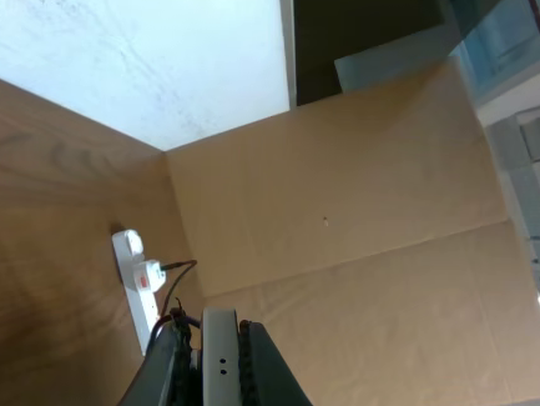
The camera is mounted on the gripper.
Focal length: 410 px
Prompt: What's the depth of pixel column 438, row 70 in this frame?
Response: 102.8 centimeters

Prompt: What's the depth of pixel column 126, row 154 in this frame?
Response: 82.0 centimeters

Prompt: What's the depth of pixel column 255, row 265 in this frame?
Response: 107.6 centimeters

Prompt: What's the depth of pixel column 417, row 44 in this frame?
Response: 107.4 centimeters

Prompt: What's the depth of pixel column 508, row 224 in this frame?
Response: 100.3 centimeters

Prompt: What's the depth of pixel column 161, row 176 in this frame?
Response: 101.7 centimeters

